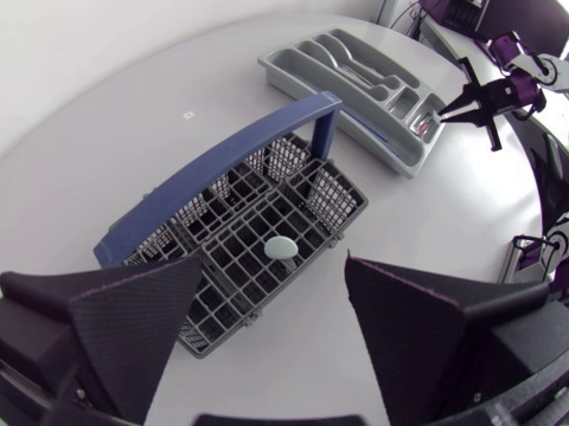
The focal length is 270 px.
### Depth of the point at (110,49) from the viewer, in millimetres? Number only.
429

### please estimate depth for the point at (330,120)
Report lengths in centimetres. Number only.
21.2

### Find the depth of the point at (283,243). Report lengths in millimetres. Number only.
187

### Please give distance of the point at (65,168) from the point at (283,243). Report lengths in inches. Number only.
17.4

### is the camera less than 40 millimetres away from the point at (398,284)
no

